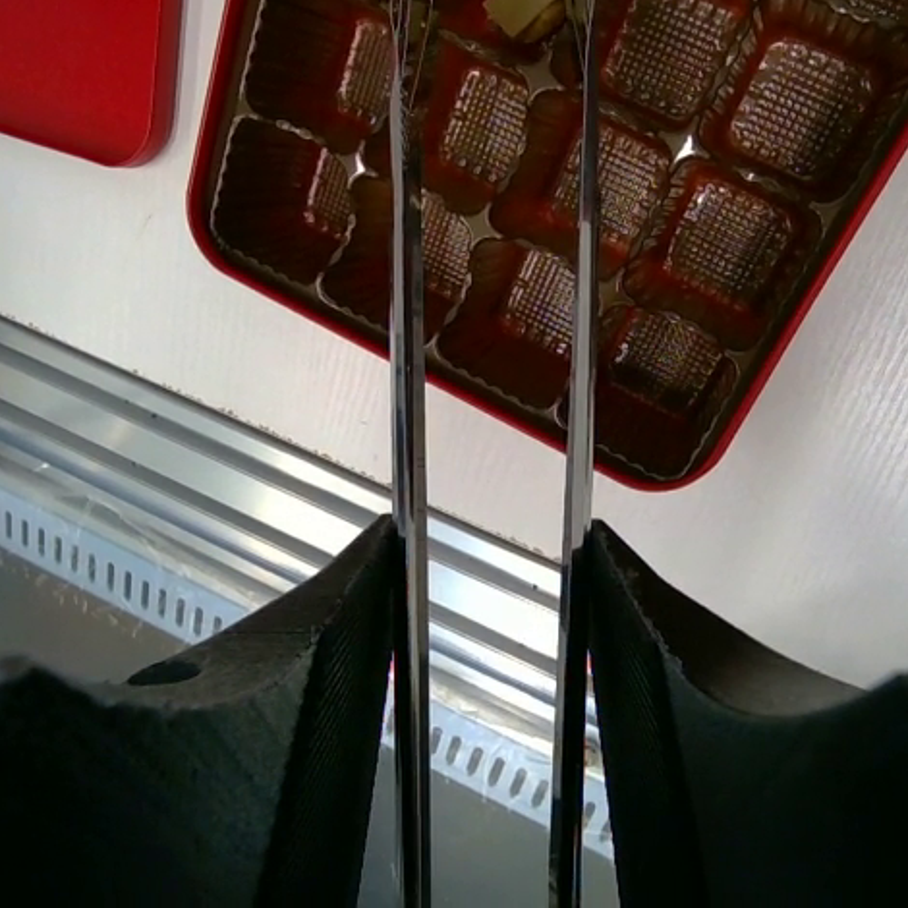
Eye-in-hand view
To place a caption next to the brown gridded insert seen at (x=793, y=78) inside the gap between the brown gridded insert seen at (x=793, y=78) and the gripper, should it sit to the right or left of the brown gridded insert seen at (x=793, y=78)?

left

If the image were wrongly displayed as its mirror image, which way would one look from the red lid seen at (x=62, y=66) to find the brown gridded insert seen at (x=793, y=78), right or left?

left

